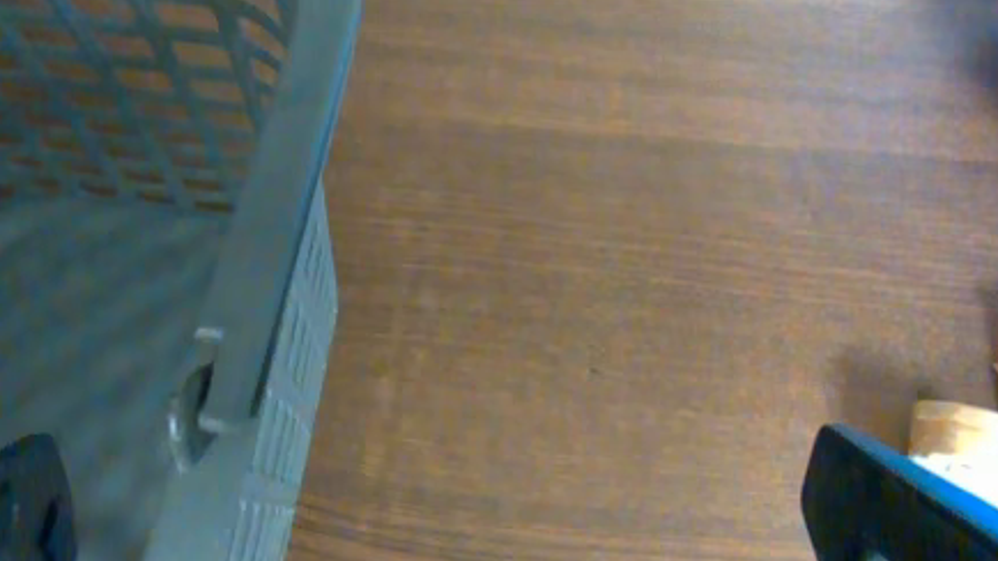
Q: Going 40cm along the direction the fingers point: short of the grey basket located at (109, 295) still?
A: no
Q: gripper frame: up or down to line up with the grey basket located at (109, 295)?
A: In the gripper's own frame, pointing straight at the grey basket located at (109, 295) requires the gripper to move down.
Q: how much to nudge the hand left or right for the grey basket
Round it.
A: The sideways correction needed to align the end effector with the grey basket is 20cm to the left.
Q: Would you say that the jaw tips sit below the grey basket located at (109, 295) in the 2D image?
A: Yes.
